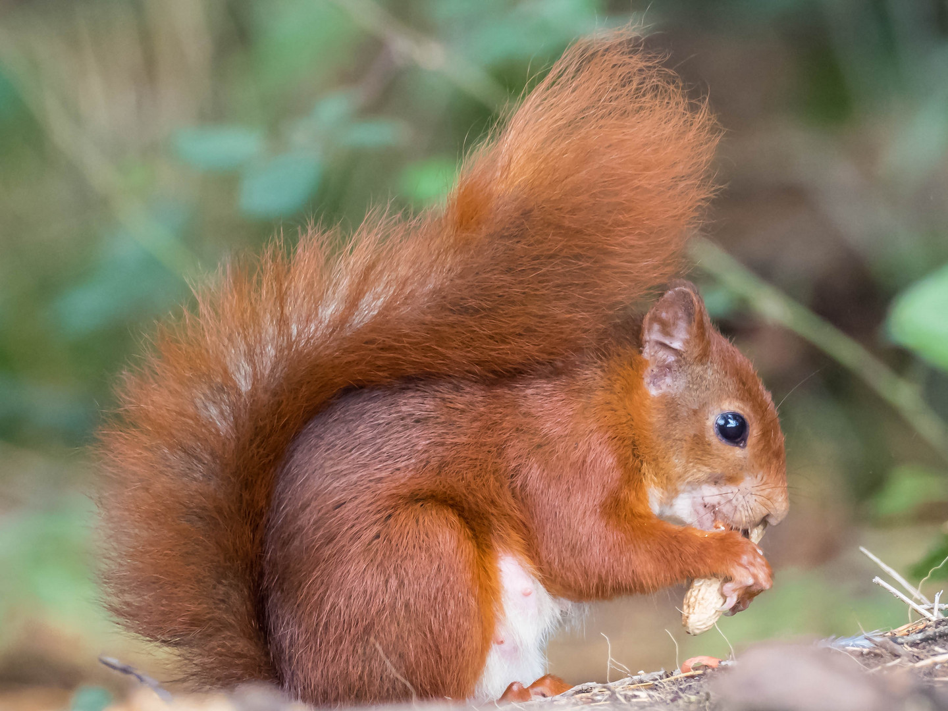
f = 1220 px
1. Compute the depth of the peanut in camera coordinates. Report lengths in centimeters.
34.7 centimetres.
2. Order the spot at column 434, row 491 and the spot at column 158, row 294 by distance to the camera: which is closest?
The spot at column 434, row 491.
3. Estimate the distance from the camera to the spot at column 583, row 412. Report lengths in centimeters.
35.6 centimetres.
4. Tell me the distance between the camera and the spot at column 540, row 345. Report lengths in centimeters.
35.1 centimetres.
